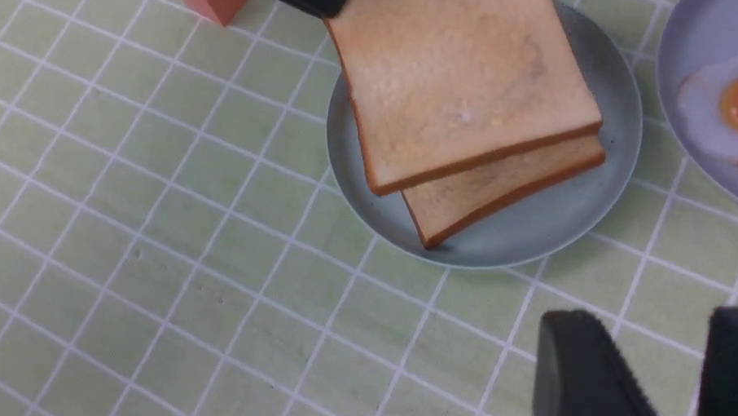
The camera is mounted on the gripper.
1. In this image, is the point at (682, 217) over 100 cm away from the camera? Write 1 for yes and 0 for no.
0
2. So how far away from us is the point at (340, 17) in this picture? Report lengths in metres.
0.394 m
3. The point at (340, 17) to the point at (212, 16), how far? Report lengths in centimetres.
15.8 cm
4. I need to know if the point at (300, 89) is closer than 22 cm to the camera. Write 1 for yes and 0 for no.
0
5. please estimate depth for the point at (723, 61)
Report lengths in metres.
0.445 m
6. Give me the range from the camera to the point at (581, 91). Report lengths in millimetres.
367 mm
